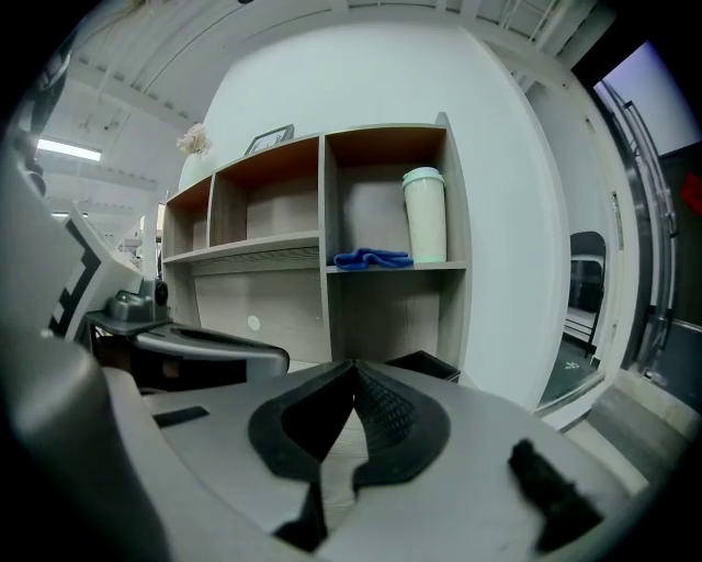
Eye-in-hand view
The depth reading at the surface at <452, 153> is 23.6 cm.
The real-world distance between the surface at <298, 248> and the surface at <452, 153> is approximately 40.0 cm.
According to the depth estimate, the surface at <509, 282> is 35.1 cm from the camera.
